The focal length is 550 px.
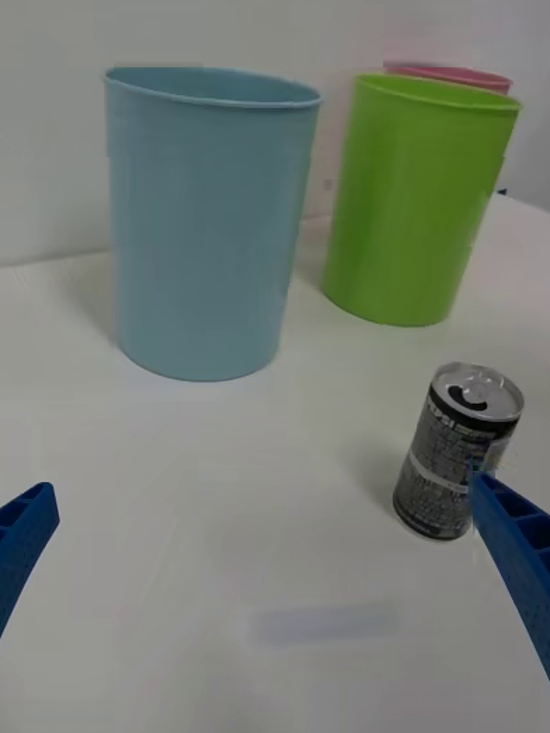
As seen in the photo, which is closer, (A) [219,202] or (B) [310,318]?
(A) [219,202]

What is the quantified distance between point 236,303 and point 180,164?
0.12 metres

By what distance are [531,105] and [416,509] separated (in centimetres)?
92.2

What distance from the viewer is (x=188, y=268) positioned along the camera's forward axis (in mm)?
400

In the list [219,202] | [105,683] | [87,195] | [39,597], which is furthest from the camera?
[87,195]

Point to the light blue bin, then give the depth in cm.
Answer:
[208,219], 37.8 cm

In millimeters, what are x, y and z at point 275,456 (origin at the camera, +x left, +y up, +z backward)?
(0, -65, -403)

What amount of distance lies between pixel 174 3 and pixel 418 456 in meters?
0.52

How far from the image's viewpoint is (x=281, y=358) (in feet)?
1.68

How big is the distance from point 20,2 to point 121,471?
0.43m

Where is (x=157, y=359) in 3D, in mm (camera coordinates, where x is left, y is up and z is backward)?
(98, 6, -458)

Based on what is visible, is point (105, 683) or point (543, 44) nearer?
point (105, 683)

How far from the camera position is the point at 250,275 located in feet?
1.37

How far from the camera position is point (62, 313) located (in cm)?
53.2

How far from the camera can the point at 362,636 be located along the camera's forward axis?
29.6 cm

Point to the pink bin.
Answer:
[448,76]

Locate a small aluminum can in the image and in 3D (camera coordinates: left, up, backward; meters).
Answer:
(455, 450), at (-0.102, -0.047, -0.315)

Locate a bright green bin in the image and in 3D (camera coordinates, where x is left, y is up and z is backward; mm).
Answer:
(414, 199), at (-130, 156, -507)

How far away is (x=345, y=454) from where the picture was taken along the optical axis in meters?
0.41

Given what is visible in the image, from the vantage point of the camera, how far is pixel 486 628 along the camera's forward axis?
1.008 feet

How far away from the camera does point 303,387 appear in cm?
47.7
